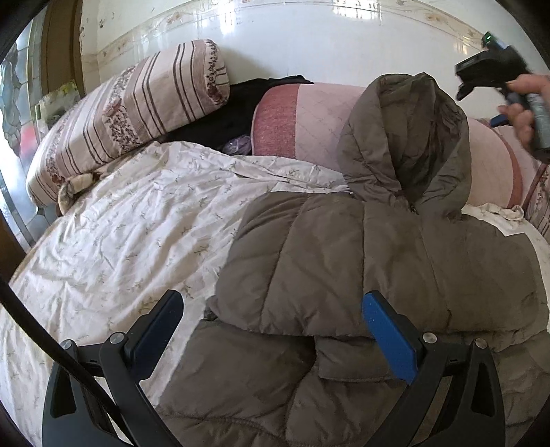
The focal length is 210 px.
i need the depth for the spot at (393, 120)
11.1 inches
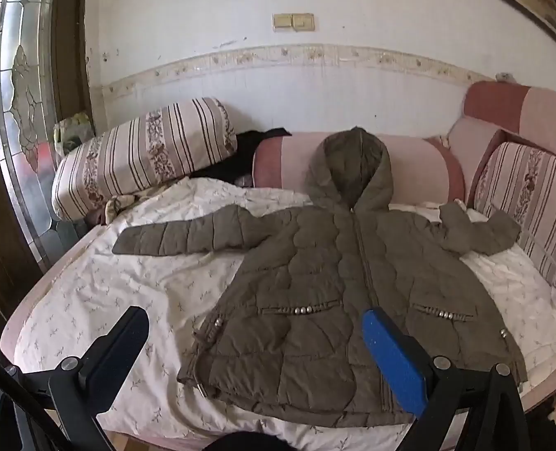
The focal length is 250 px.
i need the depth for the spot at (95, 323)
13.8 inches
